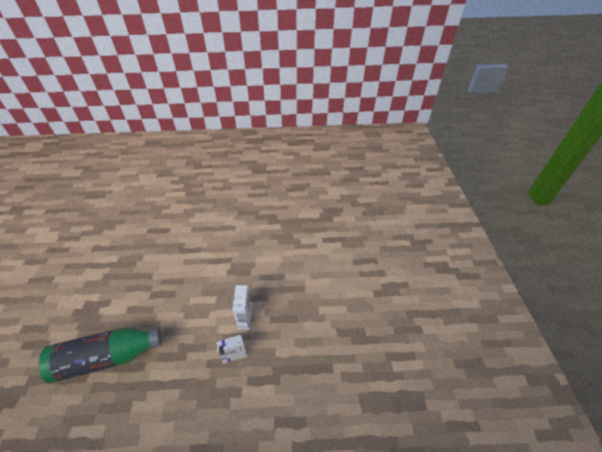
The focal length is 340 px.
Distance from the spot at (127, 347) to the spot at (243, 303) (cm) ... 19.0
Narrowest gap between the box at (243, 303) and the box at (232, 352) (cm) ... 3.1
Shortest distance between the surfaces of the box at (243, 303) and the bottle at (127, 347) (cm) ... 12.6
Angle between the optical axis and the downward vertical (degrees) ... 41
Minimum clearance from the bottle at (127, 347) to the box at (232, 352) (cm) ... 9.7
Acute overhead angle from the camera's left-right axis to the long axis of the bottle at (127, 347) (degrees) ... 16
